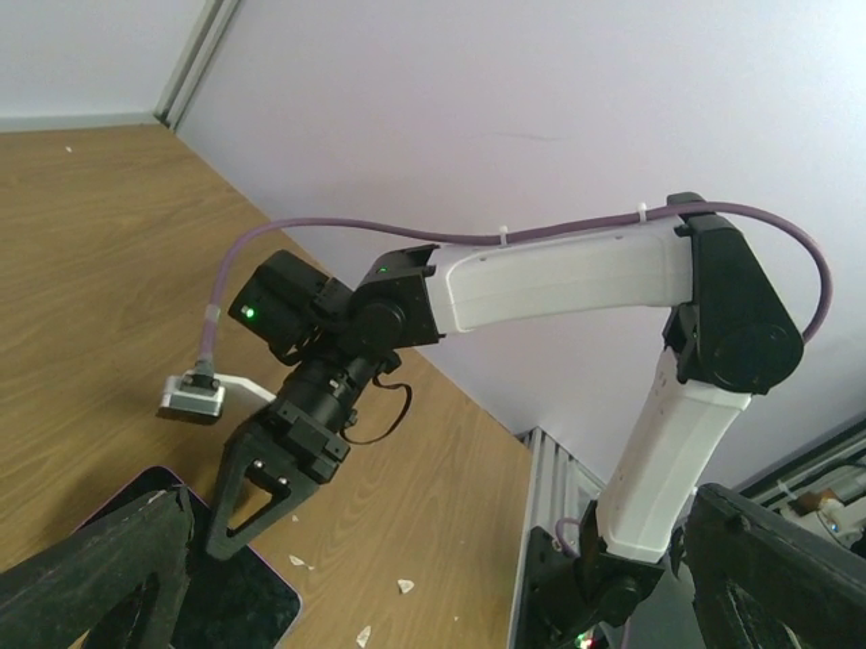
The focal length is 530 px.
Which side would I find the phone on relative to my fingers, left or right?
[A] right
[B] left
[B]
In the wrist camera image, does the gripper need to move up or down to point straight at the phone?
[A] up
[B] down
[B]
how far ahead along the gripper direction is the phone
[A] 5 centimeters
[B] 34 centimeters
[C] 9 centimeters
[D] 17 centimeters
[D]
